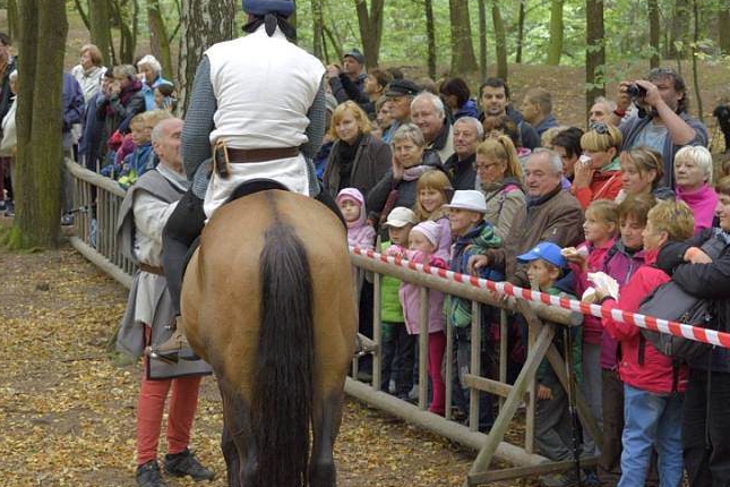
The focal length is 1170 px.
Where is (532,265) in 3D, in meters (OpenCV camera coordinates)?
(0.98, 0.13, 6.90)

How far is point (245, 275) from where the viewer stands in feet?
17.0

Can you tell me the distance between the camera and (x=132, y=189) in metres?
6.94

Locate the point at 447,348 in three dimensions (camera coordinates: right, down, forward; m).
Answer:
(0.53, 0.67, 7.55)

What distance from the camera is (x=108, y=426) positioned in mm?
8394

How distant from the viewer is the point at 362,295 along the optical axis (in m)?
8.86

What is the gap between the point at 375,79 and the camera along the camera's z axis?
13.2 meters

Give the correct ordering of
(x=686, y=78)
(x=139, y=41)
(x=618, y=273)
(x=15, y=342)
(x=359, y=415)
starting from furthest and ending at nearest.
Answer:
(x=139, y=41) → (x=686, y=78) → (x=15, y=342) → (x=359, y=415) → (x=618, y=273)

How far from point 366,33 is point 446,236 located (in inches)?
658

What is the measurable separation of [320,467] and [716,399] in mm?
2003

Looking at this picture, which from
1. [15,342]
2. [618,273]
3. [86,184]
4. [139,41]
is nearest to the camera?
[618,273]

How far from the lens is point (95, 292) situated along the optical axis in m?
12.6

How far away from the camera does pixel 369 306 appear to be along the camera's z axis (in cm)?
893

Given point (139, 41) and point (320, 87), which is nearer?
point (320, 87)

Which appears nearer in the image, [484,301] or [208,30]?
[484,301]

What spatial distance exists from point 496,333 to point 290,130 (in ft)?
7.61

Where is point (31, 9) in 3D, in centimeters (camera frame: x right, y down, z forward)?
(-406, -284, 1424)

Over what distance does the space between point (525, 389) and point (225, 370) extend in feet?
6.15

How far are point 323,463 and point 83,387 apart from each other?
4497 millimetres

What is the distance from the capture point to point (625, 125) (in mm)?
9087

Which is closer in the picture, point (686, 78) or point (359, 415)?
point (359, 415)

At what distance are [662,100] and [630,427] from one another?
3078mm

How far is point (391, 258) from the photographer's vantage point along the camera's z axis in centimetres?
790
